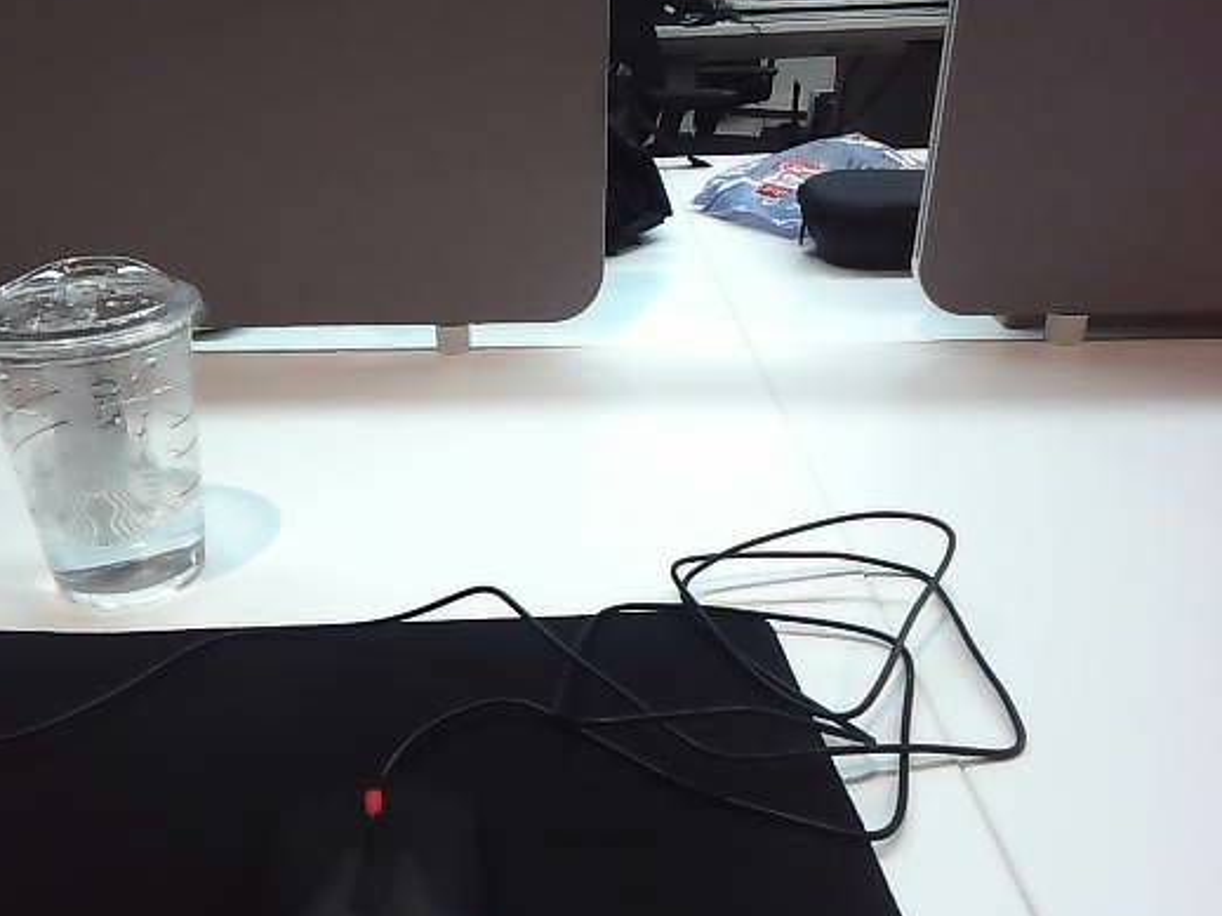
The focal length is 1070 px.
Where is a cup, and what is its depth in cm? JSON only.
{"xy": [78, 347], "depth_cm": 39.5}
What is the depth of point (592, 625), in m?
0.42
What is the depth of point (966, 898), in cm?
30.1
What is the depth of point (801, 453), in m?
0.57
